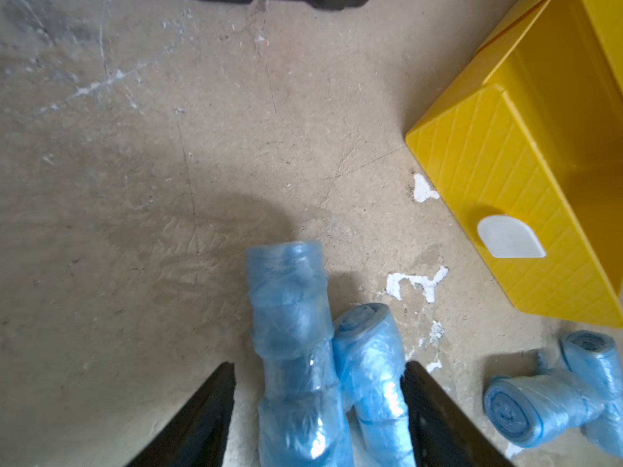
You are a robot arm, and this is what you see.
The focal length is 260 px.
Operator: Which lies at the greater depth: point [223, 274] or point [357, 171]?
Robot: point [357, 171]
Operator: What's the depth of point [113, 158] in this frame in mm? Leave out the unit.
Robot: 118
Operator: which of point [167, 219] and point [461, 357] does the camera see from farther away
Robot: point [461, 357]
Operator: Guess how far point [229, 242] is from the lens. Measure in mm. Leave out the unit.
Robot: 134
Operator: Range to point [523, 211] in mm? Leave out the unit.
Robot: 161
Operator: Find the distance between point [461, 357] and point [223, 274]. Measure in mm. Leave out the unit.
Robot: 181
